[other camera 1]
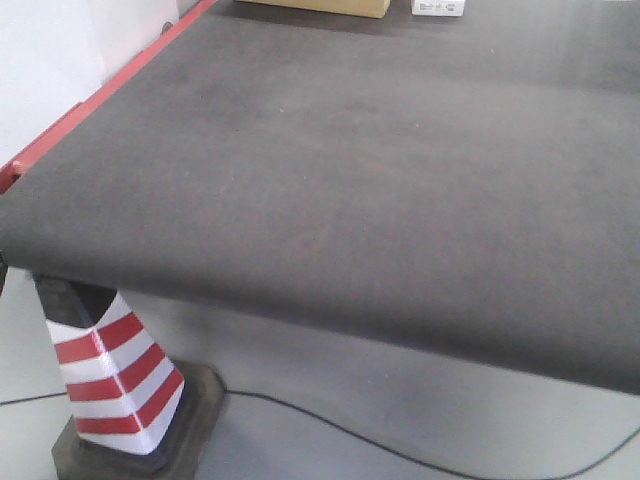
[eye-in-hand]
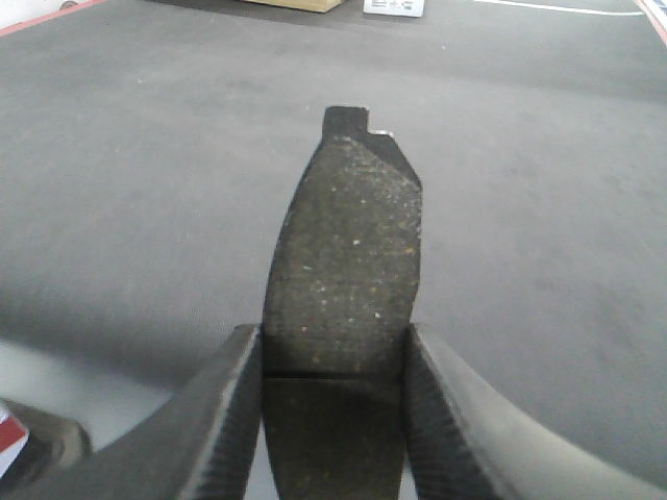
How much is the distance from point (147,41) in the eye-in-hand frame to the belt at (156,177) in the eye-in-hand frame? Around 521 mm.
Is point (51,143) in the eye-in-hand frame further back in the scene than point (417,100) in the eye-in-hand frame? no
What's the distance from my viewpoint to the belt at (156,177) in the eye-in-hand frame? Estimated at 594 mm.
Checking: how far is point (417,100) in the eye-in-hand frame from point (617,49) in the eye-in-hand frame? About 558 mm apart.
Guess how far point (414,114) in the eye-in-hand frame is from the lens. Its depth is about 770 mm.
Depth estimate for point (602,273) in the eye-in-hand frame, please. Roughly 490 mm.
